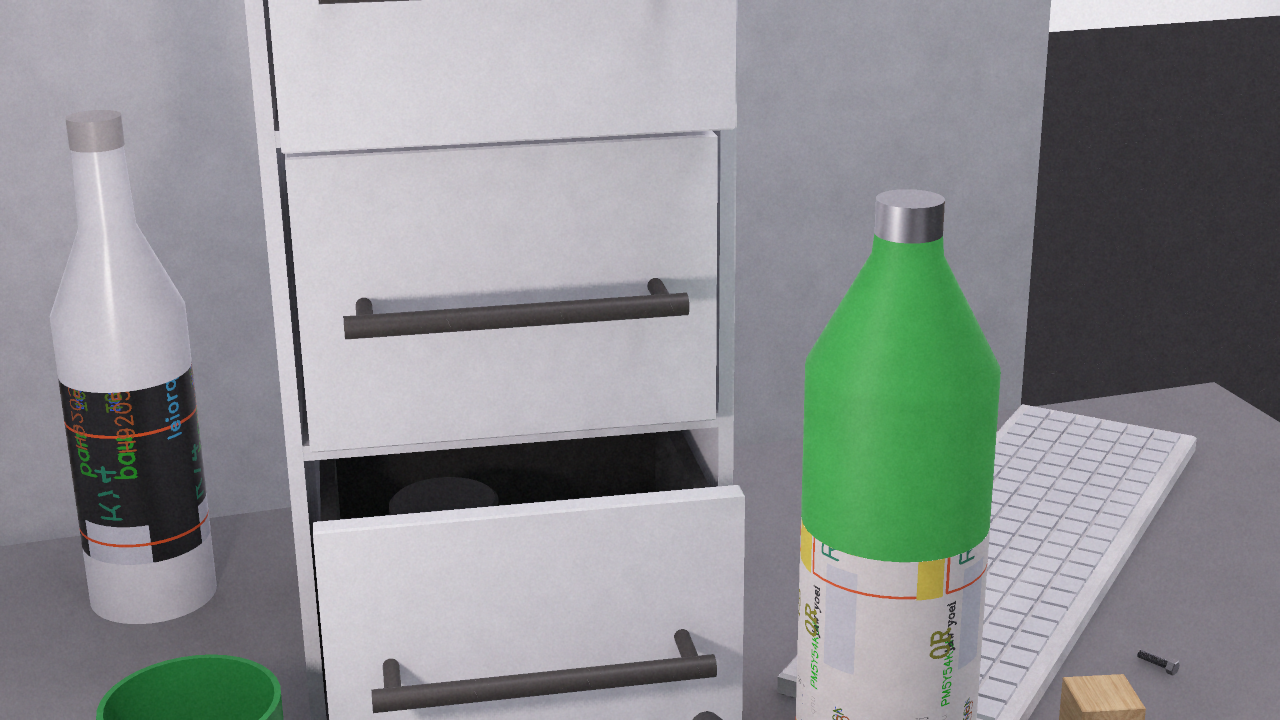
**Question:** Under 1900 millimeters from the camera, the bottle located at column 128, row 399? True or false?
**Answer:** true

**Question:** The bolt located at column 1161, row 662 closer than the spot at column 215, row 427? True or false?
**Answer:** true

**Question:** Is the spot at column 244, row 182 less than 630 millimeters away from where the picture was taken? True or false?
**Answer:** false

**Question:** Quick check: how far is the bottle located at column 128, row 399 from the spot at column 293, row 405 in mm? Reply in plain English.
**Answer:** Looks like 178 millimeters.

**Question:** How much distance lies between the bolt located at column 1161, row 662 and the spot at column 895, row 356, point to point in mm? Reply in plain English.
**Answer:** Estimated: 339 millimeters.

